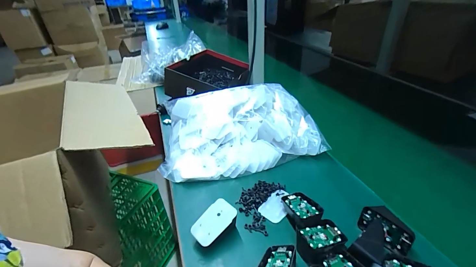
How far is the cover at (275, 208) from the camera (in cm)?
42.3
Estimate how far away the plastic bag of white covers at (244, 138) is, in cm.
57.0
